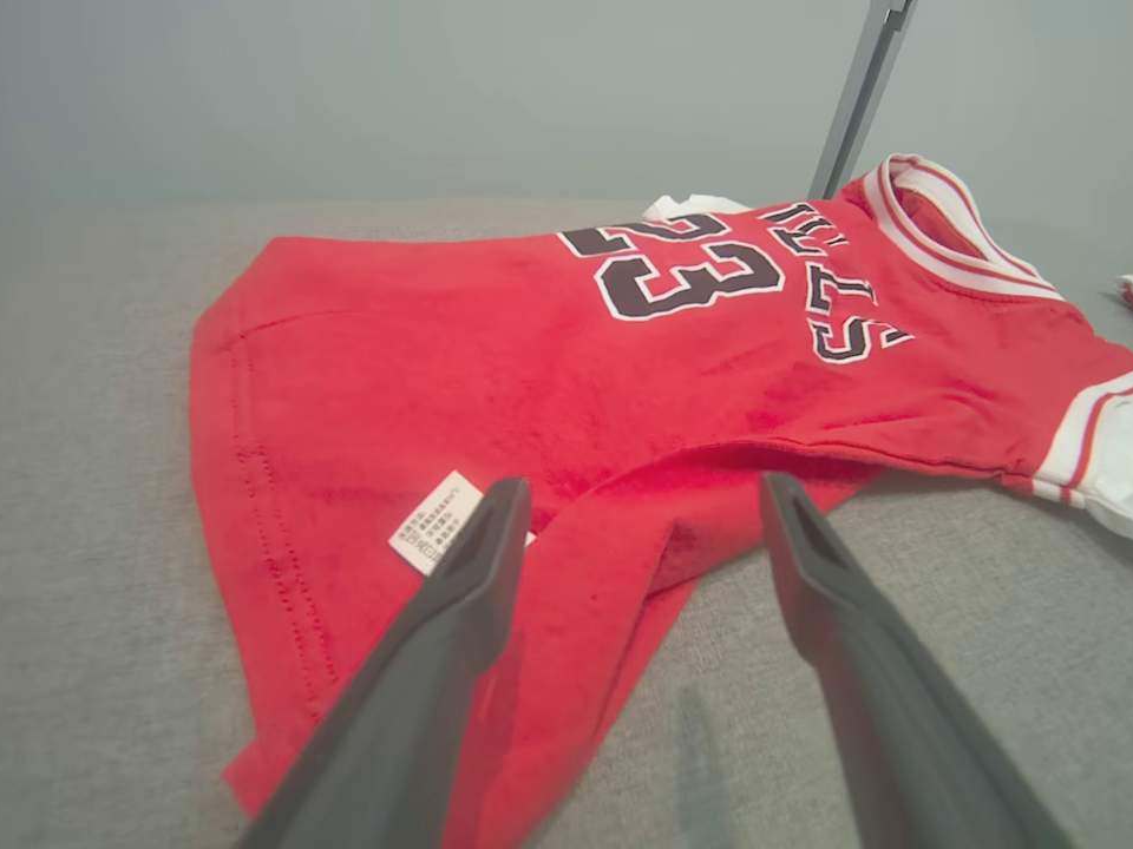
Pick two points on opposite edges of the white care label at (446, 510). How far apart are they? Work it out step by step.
True size ≈ 2.5 cm
Edges: (406, 559), (469, 482)
Size in the image = √((469 − 406)² + (559 − 482)²) = 99 px
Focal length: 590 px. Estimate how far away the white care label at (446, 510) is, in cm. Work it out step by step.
Distance = focal length × true size ÷ size in the image = 590 × 2.5 ÷ 99 = 14.9 cm
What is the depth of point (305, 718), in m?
0.124
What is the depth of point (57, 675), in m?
0.124
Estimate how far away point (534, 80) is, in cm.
59.6
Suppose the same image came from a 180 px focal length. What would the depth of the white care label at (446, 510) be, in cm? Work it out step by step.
Distance = focal length × true size ÷ size in the image = 180 × 2.5 ÷ 99 = 4.5 cm
